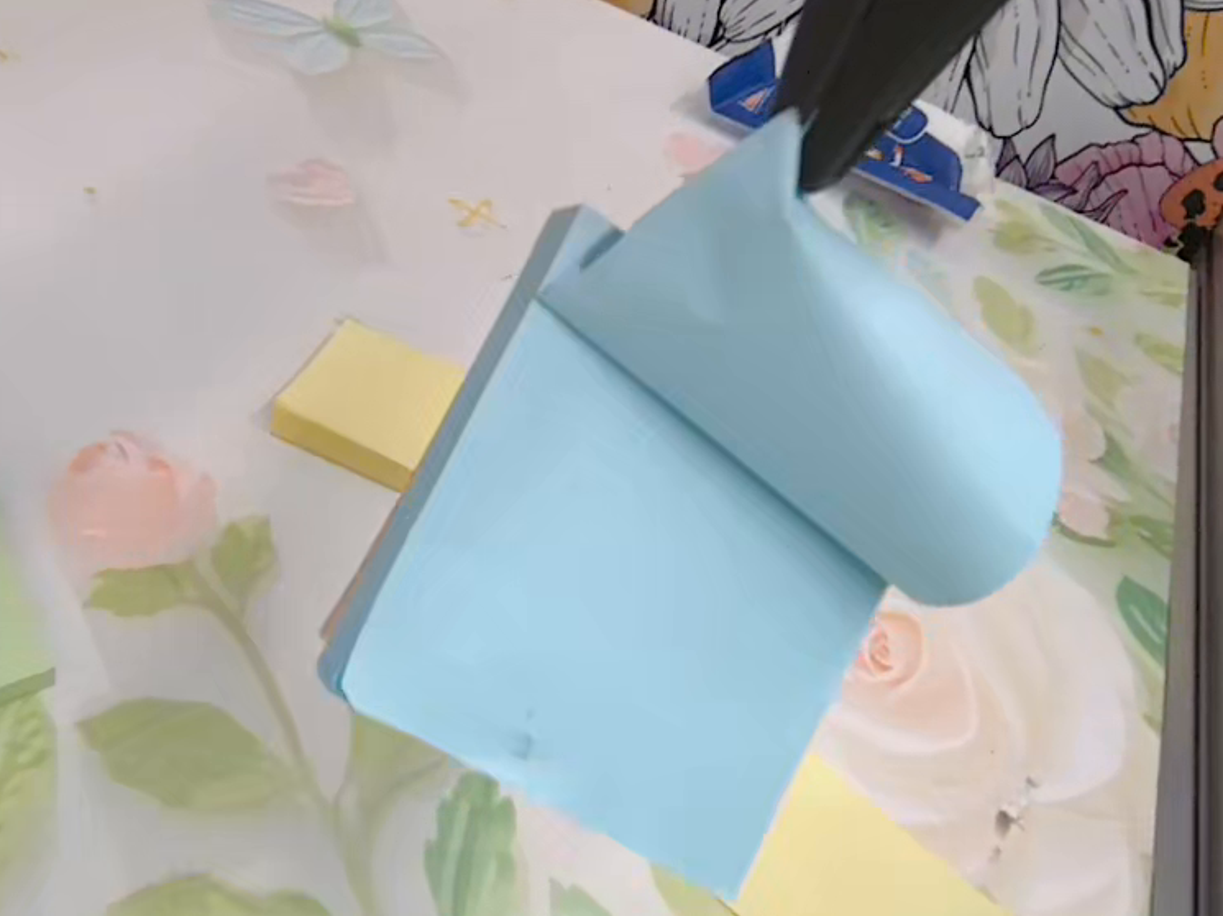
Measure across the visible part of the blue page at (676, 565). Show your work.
Real span ≈ 7.8 cm
Endpoints: (437, 443), (852, 655)
Span in pixels = √((852 − 437)² + (655 − 443)²) = 466 px
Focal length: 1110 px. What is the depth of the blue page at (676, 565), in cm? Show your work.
Distance from the camera = focal length × real span / span in pixels = 1110 × 7.8 / 466 = 18.6 cm
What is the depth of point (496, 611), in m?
0.174
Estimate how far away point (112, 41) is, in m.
0.506
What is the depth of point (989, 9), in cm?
13.5
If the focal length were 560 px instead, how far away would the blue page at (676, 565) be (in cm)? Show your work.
Distance from the camera = focal length × real span / span in pixels = 560 × 7.8 / 466 = 9.4 cm
